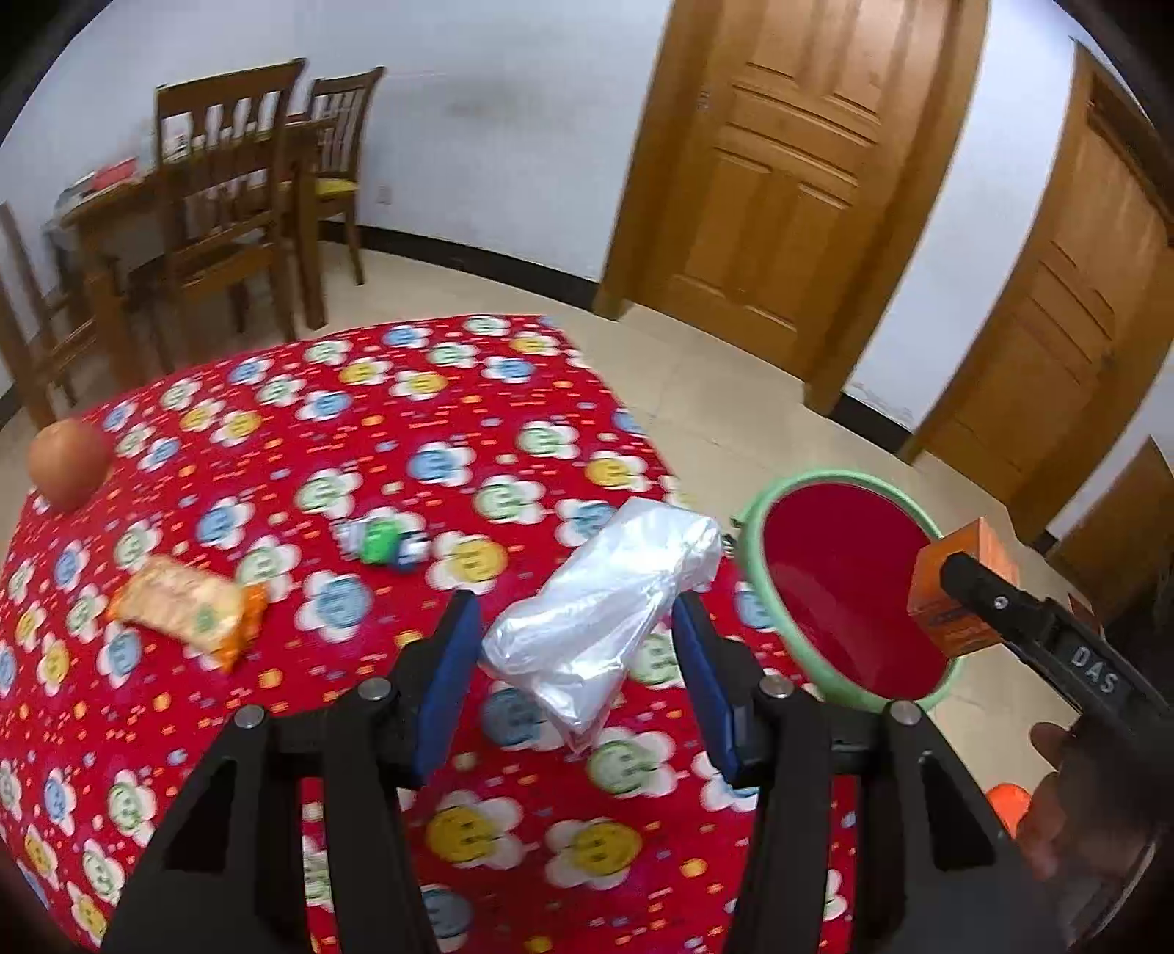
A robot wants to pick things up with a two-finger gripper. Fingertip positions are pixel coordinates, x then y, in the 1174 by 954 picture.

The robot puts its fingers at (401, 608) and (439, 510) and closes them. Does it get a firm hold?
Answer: No

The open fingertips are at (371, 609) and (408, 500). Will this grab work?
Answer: Yes

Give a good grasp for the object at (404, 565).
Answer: [[376, 588], [389, 514]]

